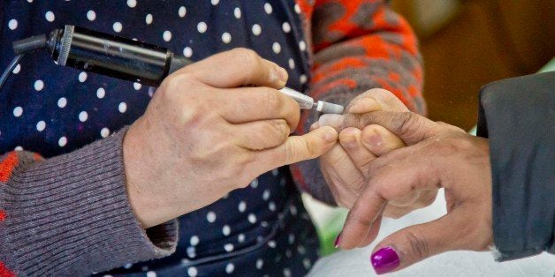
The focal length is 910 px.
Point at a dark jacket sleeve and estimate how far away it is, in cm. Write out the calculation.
Location: (522, 162)
Edges: (519, 78), (524, 256)
Size in the image = sqrt((524 - 519)**2 + (256 - 78)**2) = 178 px
Physical size ~ 8.2 cm
Distance from the camera = focal length * physical size / size in the image = 910 * 8.2 / 178 = 41.9 cm
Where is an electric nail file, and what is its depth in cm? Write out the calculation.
Location: (127, 59)
Edges: (13, 43), (342, 107)
Size in the image = sqrt((342 - 13)**2 + (107 - 43)**2) = 335 px
Physical size ~ 17.8 cm
Distance from the camera = focal length * physical size / size in the image = 910 * 17.8 / 335 = 48.4 cm
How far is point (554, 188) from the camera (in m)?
0.41
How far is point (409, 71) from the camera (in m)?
0.61
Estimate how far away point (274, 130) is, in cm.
48.6
